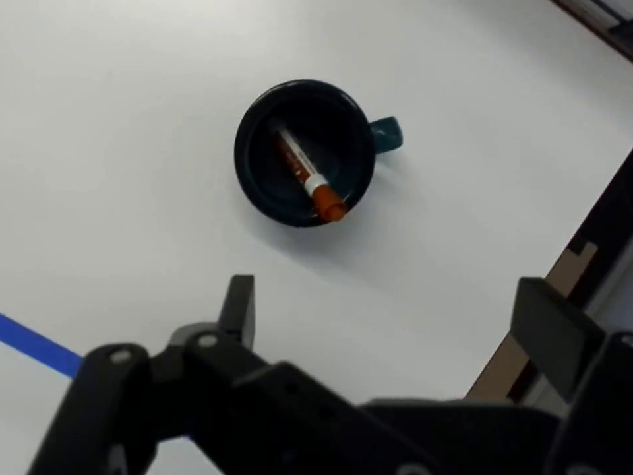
Is the spot at [387, 277] or the marker at [303, 165] the nearer one?

The marker at [303, 165]

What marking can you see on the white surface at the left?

a blue stripe

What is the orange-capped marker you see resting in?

a dark teal mug

Which one is less deep in the scene, the spot at [195, 177] or the spot at [458, 423]?

The spot at [458, 423]

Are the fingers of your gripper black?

Yes, my gripper's fingers are black.

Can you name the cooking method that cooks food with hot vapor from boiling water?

steaming

Given 30 centimeters, is the spot at [359, 51] nearer the camera than that? Write 1 for yes and 0 for no.

0

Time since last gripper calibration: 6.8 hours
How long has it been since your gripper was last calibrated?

It has been 6.8 hours since my gripper was last calibrated.

How far is it from the spot at [387, 277] over to the marker at [303, 165]?

15.5 centimeters

